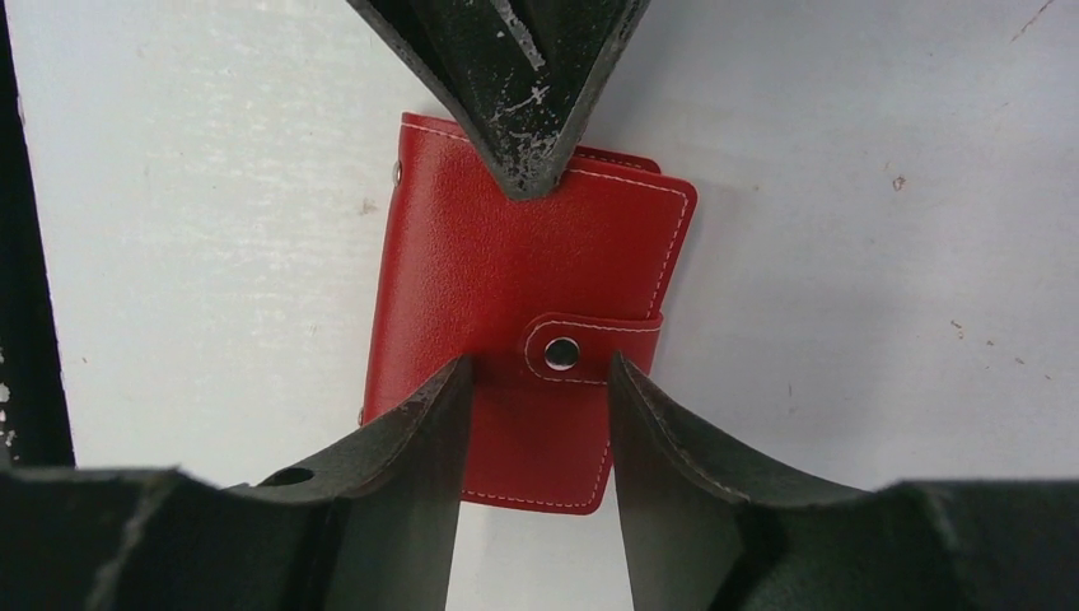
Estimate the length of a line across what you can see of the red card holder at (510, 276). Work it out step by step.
Real size ≈ 7.6 cm
Edge pixels: (378, 295), (654, 348)
Size in the image = √((654 - 378)² + (348 - 295)²) = 281 px
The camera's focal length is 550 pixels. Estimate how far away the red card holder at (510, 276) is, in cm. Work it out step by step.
Distance = focal length · real size / size in the image = 550 · 7.6 / 281 = 14.9 cm
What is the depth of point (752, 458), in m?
0.08
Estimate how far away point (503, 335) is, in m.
0.15
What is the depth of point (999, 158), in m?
0.17
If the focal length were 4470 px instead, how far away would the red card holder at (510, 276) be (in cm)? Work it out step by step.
Distance = focal length · real size / size in the image = 4470 · 7.6 / 281 = 120.9 cm
